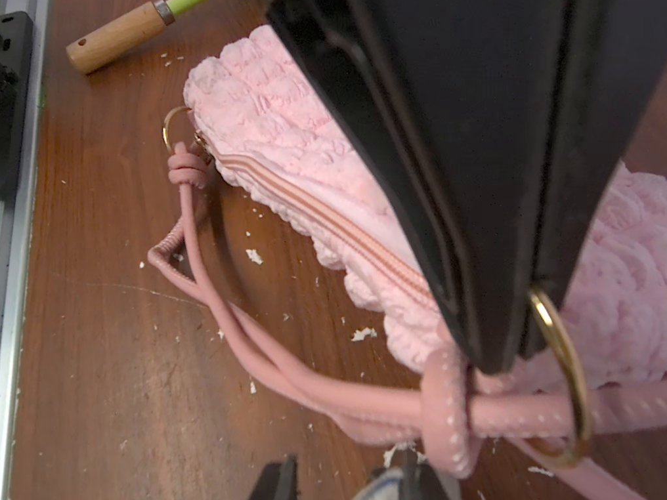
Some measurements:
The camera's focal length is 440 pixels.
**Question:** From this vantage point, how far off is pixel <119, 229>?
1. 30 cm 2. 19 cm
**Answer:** 1

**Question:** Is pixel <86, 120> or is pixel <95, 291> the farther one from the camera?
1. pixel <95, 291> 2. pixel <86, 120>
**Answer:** 2

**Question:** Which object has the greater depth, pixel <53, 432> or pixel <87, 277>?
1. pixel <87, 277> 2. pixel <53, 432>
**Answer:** 1

